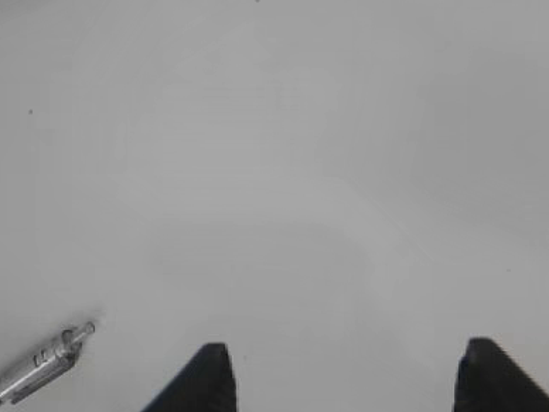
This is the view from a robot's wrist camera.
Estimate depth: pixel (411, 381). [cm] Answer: about 29.8 cm
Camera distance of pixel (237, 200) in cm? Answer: about 30.1 cm
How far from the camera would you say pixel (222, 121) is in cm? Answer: about 29.6 cm
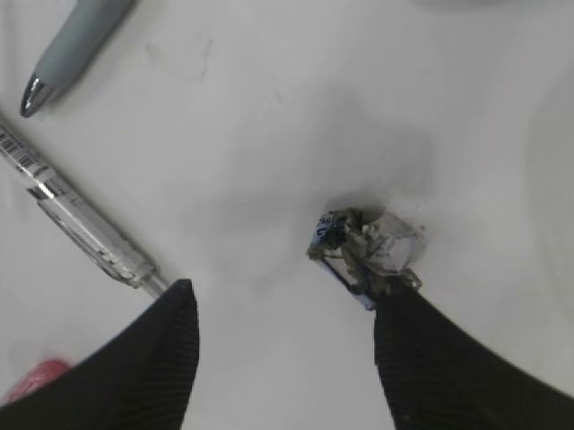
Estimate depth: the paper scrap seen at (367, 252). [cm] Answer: about 14.2 cm
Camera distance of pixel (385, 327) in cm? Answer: about 11.0 cm
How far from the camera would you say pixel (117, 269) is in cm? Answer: about 16.3 cm
